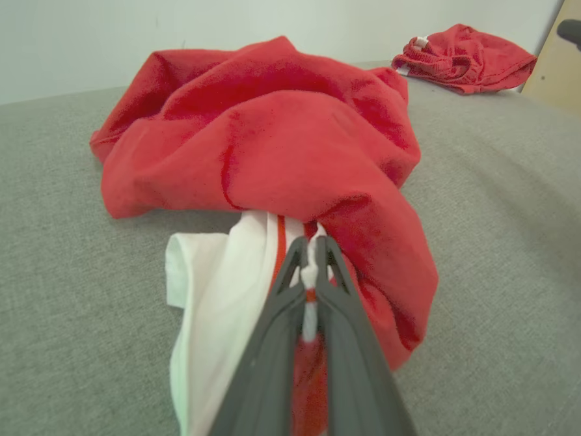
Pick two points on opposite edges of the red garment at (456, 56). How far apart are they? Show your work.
Actual size ≈ 17.3 cm
Endpoints: (410, 41), (525, 80)
Size in pixels = sqrt((525 - 410)^2 + (80 - 41)^2) = 121 px
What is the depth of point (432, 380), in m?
0.13
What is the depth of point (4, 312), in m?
0.13
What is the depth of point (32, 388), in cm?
11.1
